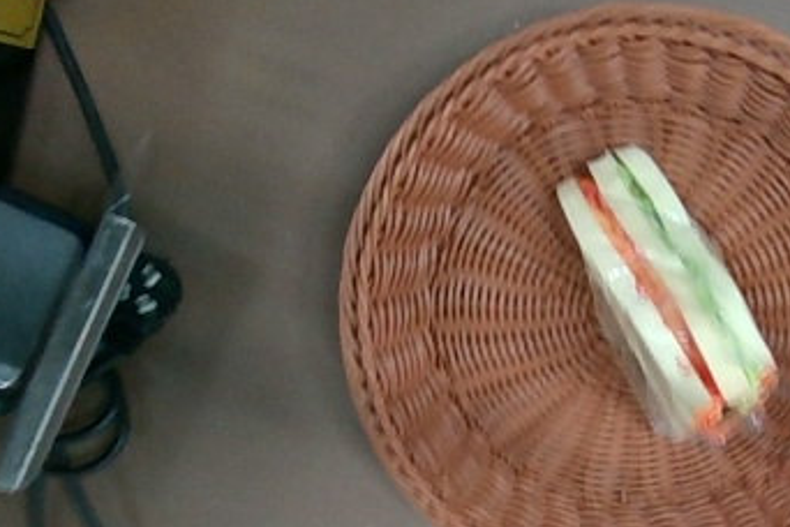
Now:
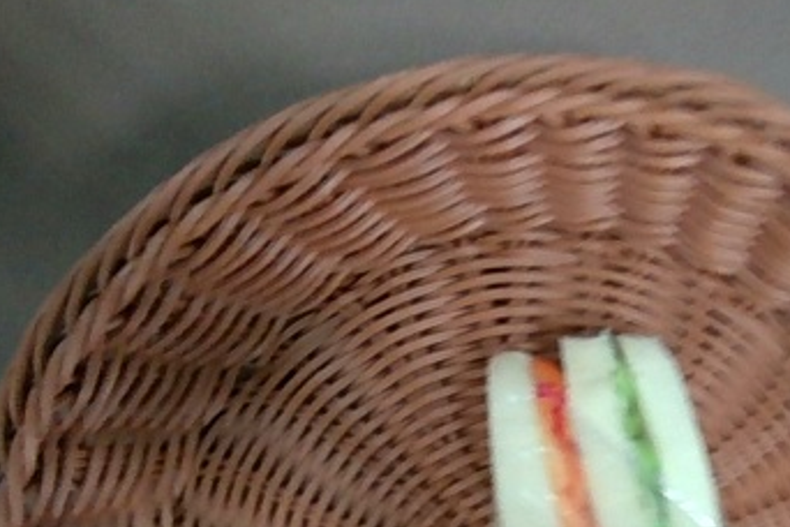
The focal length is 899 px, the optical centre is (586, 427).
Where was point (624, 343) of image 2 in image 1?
[619, 153]
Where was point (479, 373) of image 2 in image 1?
[555, 201]
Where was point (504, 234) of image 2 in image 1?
[541, 123]
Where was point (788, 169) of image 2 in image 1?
[663, 33]
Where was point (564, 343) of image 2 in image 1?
[590, 165]
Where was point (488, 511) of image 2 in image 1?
[586, 272]
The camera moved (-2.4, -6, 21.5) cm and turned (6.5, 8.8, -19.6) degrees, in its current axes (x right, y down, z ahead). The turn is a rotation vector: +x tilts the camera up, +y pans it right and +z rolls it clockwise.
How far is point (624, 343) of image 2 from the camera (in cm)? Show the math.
Match in image 1: (619, 153)
Lens distortion: small
Without the rotation = (619, 153) rotated by (-6.5, -8.8, 19.6) degrees = (555, 263)
Shift in y = 263 - 343 = -80 px
Pixels from centre = 263 - 427 = -164 px
Depth = (focal length * move down - pixels from centre * move ahead) / shift = (899 * (-6) - (-164) * 21.5) / (-80) = (-5394 - (-3526)) / (-80) = -1868 / (-80) = 23.4 cm
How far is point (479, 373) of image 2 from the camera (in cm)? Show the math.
Match in image 1: (555, 201)
Lens distortion: small
Without the rotation = (555, 201) rotated by (-6.5, -8.8, 19.6) degrees = (480, 283)
Shift in y = 283 - 373 = -90 px
Pixels from centre = 283 - 427 = -144 px
Depth = (focal length * move down - pixels from centre * move ahead) / shift = (899 * (-6) - (-144) * 21.5) / (-90) = (-5394 - (-3096)) / (-90) = -2298 / (-90) = 25.5 cm
